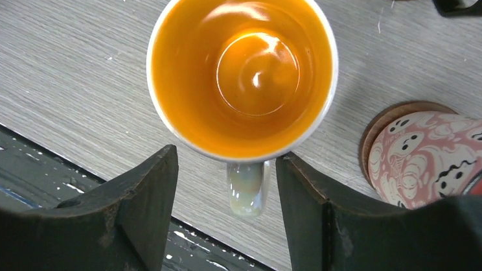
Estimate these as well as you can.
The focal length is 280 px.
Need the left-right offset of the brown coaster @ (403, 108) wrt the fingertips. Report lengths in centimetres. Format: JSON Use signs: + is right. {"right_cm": 14.6}
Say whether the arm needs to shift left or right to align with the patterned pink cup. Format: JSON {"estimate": "right"}
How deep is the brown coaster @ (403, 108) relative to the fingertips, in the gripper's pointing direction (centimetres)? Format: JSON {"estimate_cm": 7.3}
